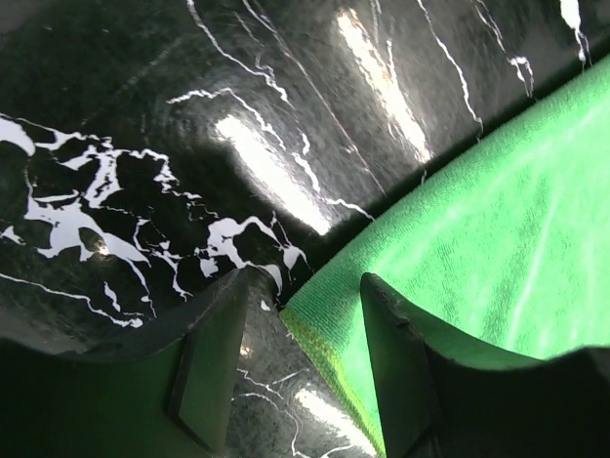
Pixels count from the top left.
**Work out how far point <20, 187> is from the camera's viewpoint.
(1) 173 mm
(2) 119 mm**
(2) 119 mm

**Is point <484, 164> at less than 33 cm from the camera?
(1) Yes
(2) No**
(1) Yes

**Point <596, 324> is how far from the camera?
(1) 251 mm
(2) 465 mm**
(1) 251 mm

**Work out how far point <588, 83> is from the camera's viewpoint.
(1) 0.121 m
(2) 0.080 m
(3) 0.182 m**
(3) 0.182 m

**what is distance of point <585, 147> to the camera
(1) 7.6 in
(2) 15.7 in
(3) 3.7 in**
(1) 7.6 in

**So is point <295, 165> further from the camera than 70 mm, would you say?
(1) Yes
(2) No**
(1) Yes

